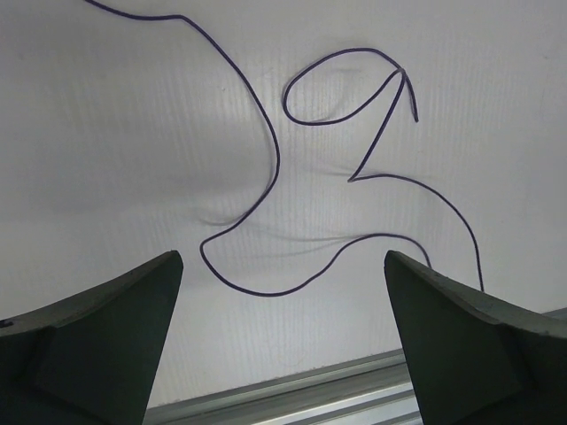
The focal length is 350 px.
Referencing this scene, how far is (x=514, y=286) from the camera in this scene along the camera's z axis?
1.009 ft

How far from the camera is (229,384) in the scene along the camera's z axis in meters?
0.257

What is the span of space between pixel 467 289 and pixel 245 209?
14.3cm

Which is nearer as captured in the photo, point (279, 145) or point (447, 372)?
point (447, 372)

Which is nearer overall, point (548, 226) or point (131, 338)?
point (131, 338)

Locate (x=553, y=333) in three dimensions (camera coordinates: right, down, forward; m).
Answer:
(0.048, 0.021, 0.062)

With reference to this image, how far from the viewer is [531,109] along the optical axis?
250 mm

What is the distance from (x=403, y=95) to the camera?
220 mm

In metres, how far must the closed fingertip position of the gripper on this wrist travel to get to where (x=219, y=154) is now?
0.083

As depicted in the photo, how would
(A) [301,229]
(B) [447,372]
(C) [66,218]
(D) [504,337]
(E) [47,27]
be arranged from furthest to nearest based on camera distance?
(A) [301,229] → (C) [66,218] → (E) [47,27] → (B) [447,372] → (D) [504,337]

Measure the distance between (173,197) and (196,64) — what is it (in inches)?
2.91

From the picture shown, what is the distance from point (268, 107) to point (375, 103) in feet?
0.224

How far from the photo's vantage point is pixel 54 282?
0.653ft

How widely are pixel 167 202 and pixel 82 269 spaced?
0.208 feet

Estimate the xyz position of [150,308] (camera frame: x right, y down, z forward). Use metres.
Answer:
(-0.045, 0.030, 0.116)

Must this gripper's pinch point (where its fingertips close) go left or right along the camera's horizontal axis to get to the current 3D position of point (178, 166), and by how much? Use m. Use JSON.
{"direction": "left", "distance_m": 0.059}

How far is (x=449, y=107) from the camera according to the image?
23.2 cm

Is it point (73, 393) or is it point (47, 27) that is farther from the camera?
point (47, 27)

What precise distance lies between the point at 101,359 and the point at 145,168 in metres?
0.128

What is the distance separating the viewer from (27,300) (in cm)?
19.8

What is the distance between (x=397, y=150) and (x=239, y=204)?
0.362 ft

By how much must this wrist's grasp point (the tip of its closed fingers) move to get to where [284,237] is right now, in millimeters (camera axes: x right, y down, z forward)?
(1, -4, 80)

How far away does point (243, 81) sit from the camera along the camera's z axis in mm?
192

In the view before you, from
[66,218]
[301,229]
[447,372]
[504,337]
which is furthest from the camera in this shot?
[301,229]

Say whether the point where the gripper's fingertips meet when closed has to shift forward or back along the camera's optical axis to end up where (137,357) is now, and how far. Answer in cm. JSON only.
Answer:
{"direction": "back", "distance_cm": 4.3}

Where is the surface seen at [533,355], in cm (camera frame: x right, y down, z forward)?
(4.4, 2.4, 6.0)

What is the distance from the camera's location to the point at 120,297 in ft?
0.313
